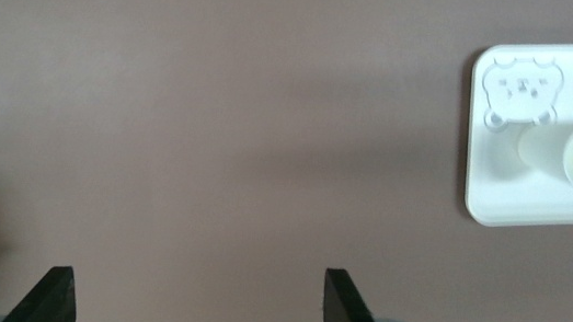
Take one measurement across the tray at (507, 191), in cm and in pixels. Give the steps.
Physical size ≈ 22.8 cm
Edges: (518, 45), (518, 225)
Apparent size = 225 - 45 = 180 px
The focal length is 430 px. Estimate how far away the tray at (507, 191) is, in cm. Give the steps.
Distance from the camera = focal length × physical size / apparent size = 430 × 22.8 / 180 = 54.5 cm
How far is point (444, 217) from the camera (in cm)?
54.0
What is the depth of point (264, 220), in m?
0.53
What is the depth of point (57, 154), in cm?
51.3
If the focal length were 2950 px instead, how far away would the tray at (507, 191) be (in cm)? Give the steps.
Distance from the camera = focal length × physical size / apparent size = 2950 × 22.8 / 180 = 373.7 cm
